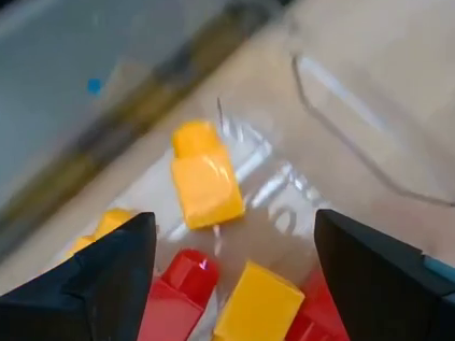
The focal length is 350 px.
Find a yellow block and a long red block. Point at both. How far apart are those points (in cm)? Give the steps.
Yellow block: at (257, 315), depth ~ 17.0 cm
Long red block: at (181, 292), depth ~ 17.8 cm
Difference in the image plane ~ 3.9 cm
Depth difference = 17.8 - 17.0 = 0.8 cm
Straight-line distance = sqrt(difference in the image plane**2 + depth difference**2) = sqrt(3.9**2 + 0.8**2) = 4.0 cm
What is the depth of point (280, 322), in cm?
16.8
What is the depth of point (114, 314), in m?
0.073
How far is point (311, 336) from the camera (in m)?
0.168
